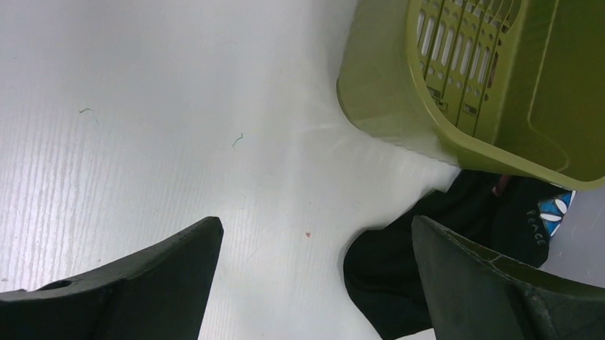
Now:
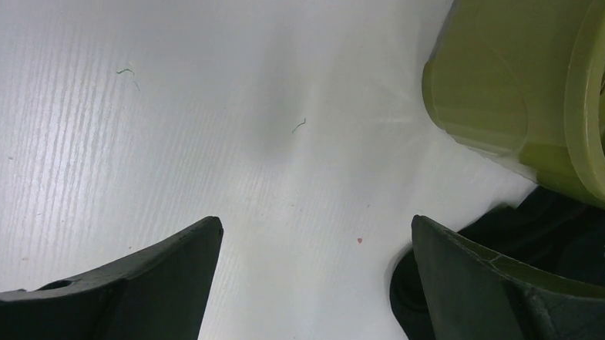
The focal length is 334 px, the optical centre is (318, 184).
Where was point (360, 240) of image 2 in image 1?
[308, 234]
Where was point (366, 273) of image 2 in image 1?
[320, 264]
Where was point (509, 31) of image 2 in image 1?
[375, 40]
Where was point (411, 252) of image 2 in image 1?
[357, 240]
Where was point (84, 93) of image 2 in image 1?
[52, 131]
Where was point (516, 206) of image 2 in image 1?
[446, 190]
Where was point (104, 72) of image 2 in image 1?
[68, 113]
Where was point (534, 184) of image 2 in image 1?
[458, 168]
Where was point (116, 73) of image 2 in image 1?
[79, 112]
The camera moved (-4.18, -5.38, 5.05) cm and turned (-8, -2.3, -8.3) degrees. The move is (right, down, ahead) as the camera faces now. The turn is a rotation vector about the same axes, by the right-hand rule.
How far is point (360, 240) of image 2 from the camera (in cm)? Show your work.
Same point in image 1: (308, 234)
Lens distortion: small
Without the rotation = (308, 234) rotated by (8, 2.3, 8.3) degrees = (318, 186)
Disparity in y = 186 - 240 = -54 px
Pixels from centre = 186 - 184 = 2 px
Depth = (focal length × move down - pixels from centre × move ahead) / disparity = (334 × (-5.38) - 2 × 5.05) / (-54) = (-1796.92 - 10.1) / (-54) = -1807.02 / (-54) = 33.5 cm
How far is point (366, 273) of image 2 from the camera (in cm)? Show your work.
Same point in image 1: (320, 264)
Lens distortion: small
Without the rotation = (320, 264) rotated by (8, 2.3, 8.3) degrees = (325, 217)
Disparity in y = 217 - 273 = -56 px
Pixels from centre = 217 - 184 = 33 px
Depth = (focal length × move down - pixels from centre × move ahead) / disparity = (334 × (-5.38) - 33 × 5.05) / (-56) = (-1796.92 - 166.65) / (-56) = -1963.57 / (-56) = 35.1 cm
